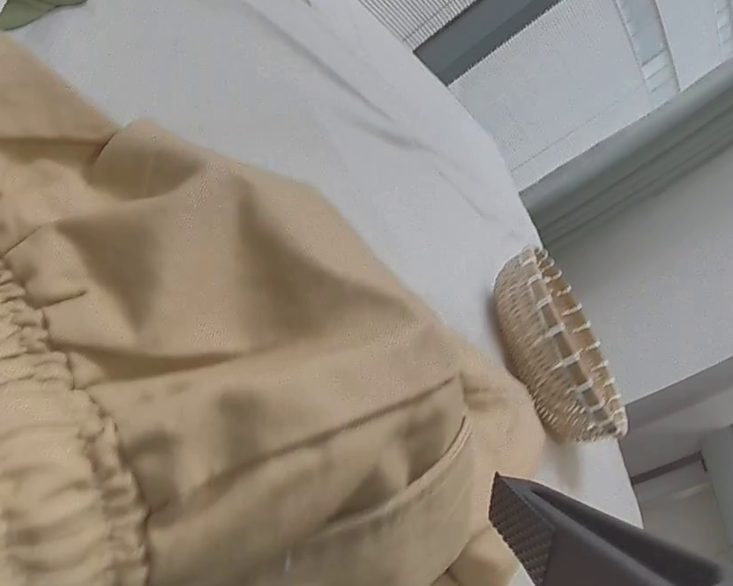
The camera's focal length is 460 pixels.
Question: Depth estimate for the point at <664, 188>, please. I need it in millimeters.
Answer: 1833 mm

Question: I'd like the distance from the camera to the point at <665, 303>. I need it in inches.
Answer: 68.7 in

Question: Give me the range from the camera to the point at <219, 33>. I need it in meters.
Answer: 0.346 m

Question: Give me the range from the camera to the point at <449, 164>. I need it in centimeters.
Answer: 77.5 cm

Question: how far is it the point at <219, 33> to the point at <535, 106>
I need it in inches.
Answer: 58.0 in

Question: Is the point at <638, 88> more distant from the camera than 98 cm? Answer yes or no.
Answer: yes

